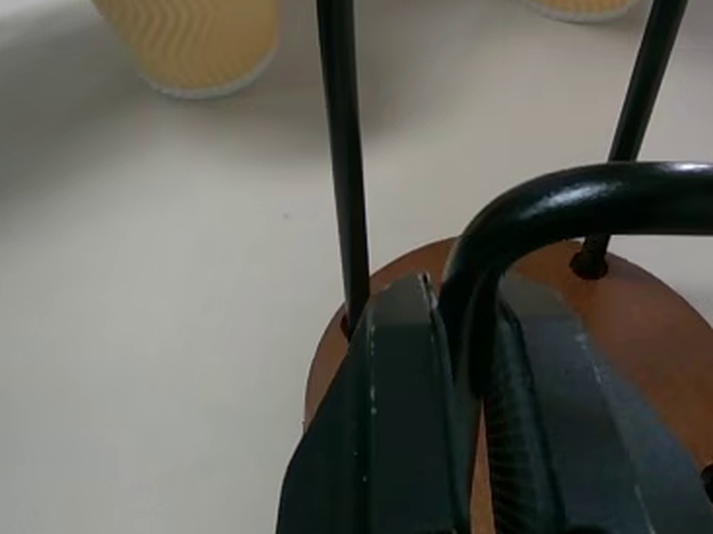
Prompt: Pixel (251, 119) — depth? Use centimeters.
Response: 26.8 centimetres

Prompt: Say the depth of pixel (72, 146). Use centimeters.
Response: 27.0 centimetres

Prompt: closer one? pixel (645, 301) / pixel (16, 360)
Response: pixel (645, 301)

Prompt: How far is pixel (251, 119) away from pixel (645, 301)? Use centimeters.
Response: 14.6 centimetres

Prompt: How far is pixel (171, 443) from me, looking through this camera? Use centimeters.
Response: 21.0 centimetres

